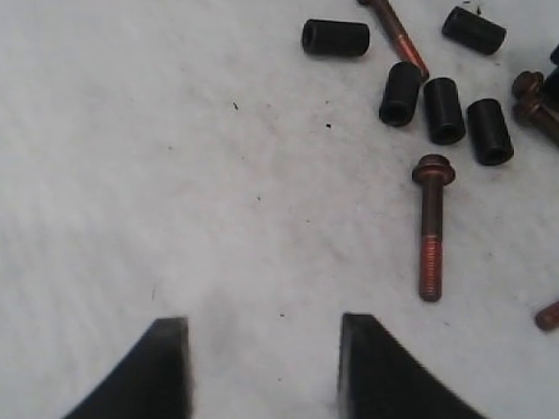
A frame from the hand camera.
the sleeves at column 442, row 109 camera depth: 317mm
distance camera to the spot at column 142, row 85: 276mm
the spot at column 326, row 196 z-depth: 278mm
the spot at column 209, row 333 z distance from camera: 225mm
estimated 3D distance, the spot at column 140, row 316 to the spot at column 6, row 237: 57mm
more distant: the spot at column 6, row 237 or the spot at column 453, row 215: the spot at column 453, row 215
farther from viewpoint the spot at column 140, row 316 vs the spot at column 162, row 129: the spot at column 162, row 129
